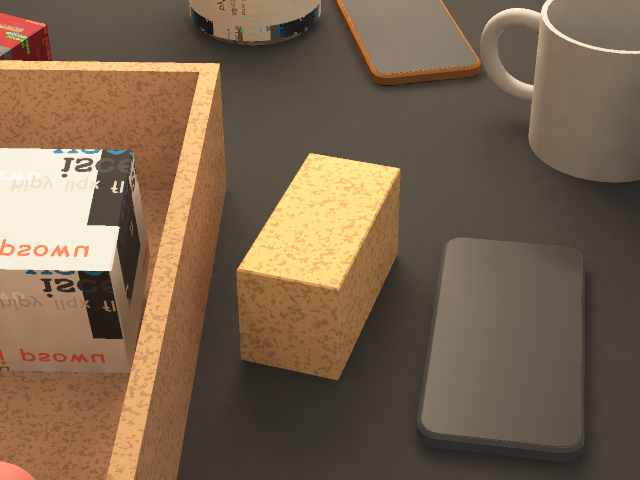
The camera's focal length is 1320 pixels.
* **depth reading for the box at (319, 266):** 0.570 m
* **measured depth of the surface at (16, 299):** 0.553 m
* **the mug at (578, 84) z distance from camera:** 0.691 m
